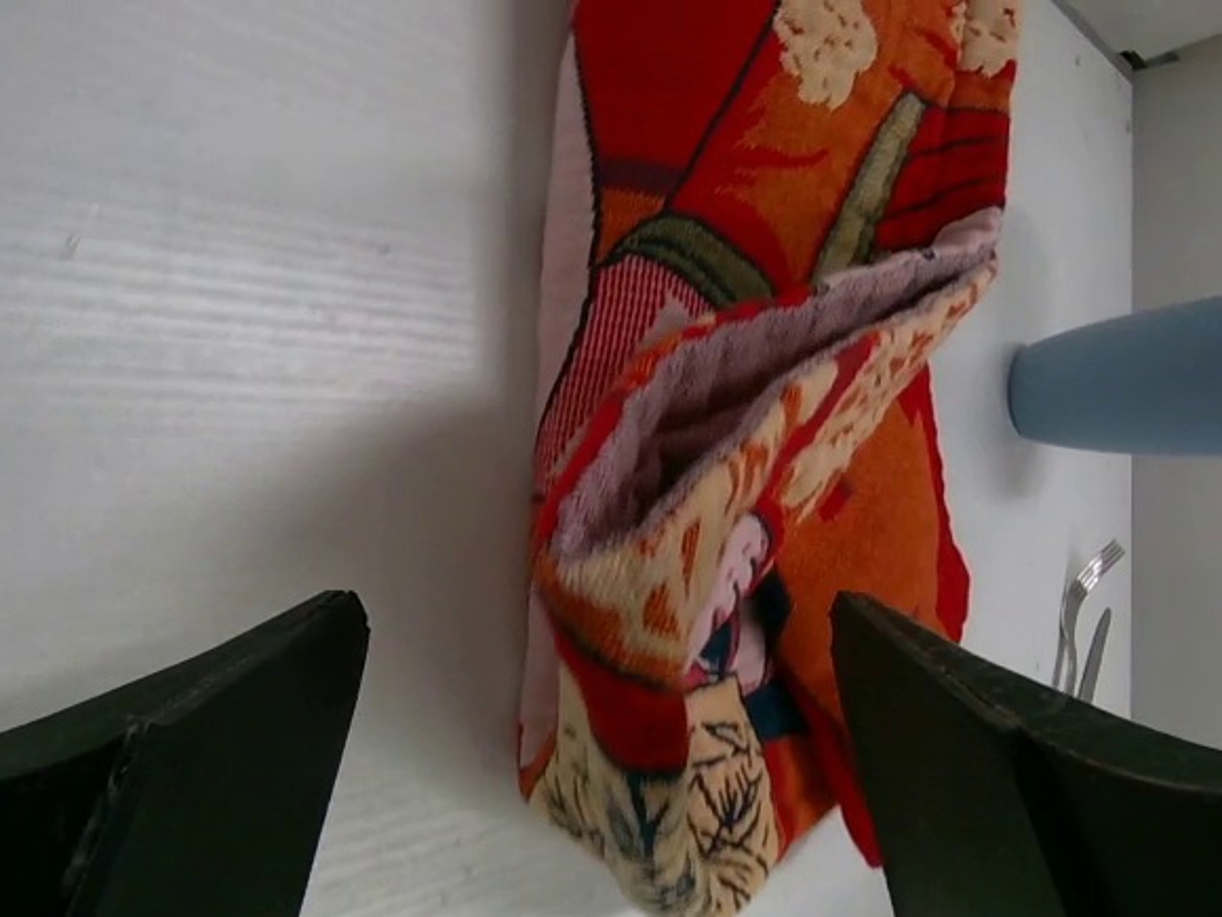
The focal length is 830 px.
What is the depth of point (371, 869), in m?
0.191
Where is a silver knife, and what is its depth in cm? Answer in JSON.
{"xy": [1100, 631], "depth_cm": 54.6}
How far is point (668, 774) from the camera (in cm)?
16.3
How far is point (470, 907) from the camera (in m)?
0.209
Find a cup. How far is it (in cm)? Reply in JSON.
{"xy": [1172, 380], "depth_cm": 37.6}
